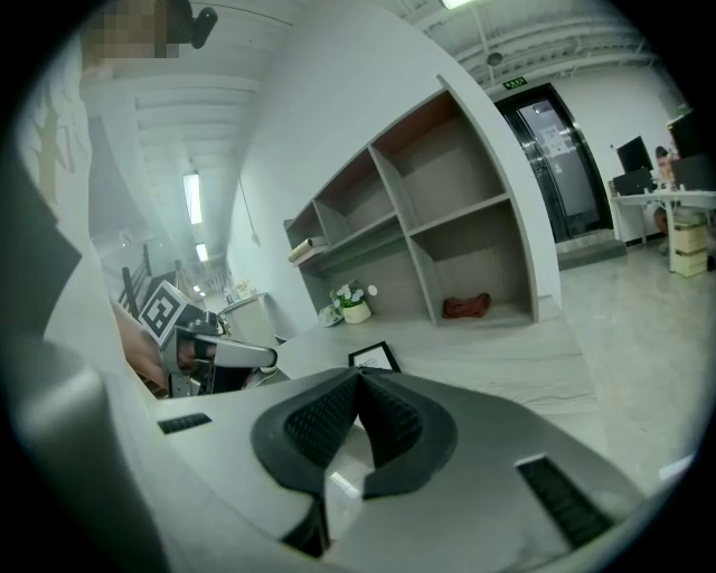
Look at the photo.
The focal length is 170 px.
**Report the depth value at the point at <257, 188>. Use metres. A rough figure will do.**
1.30

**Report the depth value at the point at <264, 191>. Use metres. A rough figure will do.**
1.22

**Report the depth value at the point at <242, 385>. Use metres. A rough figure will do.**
0.19

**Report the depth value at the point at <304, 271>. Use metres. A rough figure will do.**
0.89

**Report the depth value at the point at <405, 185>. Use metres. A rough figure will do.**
0.49

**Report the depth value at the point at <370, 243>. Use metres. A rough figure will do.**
0.66

